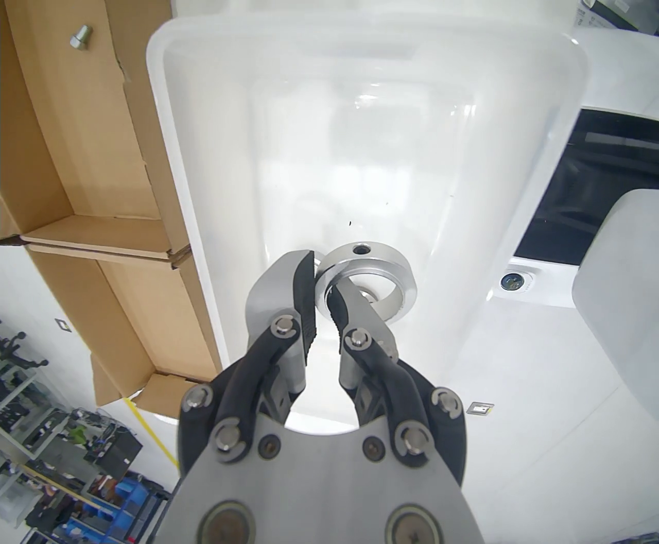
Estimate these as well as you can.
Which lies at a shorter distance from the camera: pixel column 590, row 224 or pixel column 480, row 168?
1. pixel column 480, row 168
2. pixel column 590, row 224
1.
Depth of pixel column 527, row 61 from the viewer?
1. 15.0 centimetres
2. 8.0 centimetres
1.
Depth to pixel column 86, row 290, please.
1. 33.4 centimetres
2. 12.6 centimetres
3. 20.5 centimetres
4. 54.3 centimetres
1.
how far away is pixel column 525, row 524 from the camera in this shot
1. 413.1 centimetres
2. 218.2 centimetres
2.
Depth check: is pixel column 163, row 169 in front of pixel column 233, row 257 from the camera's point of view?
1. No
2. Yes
2.
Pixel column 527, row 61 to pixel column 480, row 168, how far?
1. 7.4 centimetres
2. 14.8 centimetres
1.
